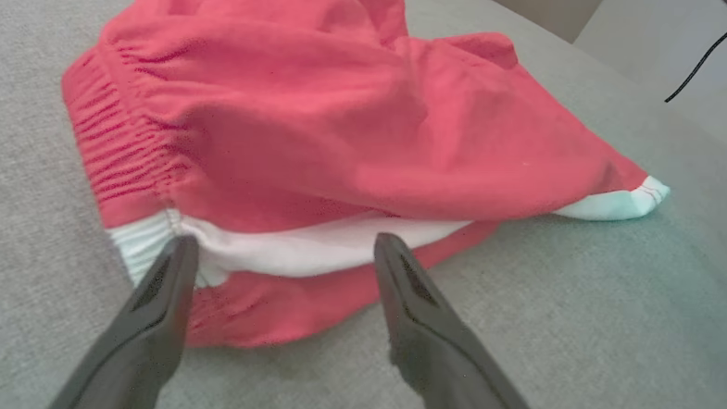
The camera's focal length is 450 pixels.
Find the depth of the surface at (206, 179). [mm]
105 mm
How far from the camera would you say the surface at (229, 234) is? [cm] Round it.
11 cm
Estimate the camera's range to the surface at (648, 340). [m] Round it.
0.21 m
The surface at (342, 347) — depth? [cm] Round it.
14 cm
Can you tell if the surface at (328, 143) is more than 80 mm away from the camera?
Yes
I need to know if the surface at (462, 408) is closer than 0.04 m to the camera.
No
